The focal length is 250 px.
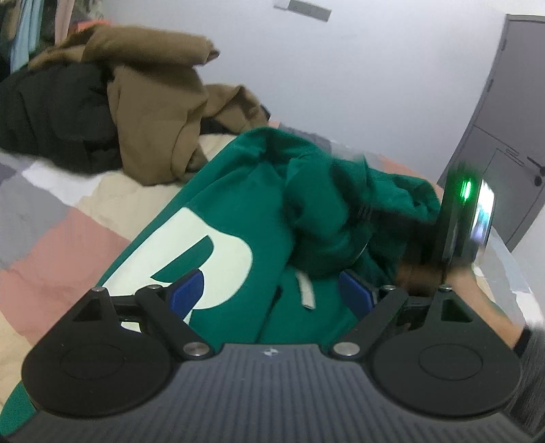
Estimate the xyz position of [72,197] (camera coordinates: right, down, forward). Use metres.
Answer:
(-0.287, -0.028, 0.287)

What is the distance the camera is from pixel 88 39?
1.288 feet

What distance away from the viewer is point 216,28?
129.8 cm

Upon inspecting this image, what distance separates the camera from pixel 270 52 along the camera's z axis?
138.5 centimetres

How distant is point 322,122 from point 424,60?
0.89 metres

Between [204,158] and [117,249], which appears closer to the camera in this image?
[117,249]

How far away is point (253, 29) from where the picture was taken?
1296 mm

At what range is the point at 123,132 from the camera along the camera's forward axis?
13.47 inches

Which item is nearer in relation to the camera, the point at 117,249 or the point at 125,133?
the point at 117,249

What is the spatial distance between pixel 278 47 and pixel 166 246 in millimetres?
1588

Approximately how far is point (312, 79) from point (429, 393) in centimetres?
171.9

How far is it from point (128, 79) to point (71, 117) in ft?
0.42

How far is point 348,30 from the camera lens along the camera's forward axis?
4.051ft

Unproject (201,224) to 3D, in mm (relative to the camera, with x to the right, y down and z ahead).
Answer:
(-73, 8, 268)

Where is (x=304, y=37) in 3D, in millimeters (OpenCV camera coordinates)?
(214, -1124, 1304)

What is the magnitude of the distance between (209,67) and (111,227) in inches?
61.93

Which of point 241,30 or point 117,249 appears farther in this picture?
point 241,30

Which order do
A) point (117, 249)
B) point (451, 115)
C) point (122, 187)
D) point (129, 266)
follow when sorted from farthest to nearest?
point (451, 115), point (122, 187), point (117, 249), point (129, 266)

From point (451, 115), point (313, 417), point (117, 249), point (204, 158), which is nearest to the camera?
point (313, 417)

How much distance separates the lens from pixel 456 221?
0.548ft

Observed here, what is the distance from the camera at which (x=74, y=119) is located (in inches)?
11.60

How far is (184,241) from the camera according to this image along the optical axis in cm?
24.2

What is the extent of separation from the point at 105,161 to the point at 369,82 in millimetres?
1624
